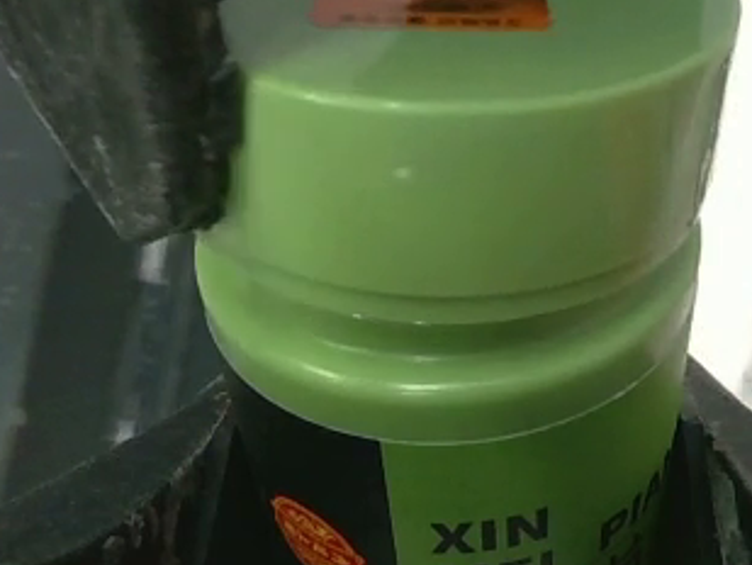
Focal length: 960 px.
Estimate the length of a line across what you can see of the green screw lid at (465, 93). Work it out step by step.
Real size ≈ 3.5 cm
Endpoints: (243, 75), (716, 114)
Size in pixels = sqrt((716 - 243)^2 + (114 - 75)^2) = 475 px
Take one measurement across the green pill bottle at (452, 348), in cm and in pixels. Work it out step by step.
Real size ≈ 4.3 cm
Endpoints: (212, 325), (682, 370)
Size in pixels = sqrt((682 - 212)^2 + (370 - 325)^2) = 472 px
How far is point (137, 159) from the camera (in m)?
0.062
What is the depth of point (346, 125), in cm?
6.1
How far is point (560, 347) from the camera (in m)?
0.076
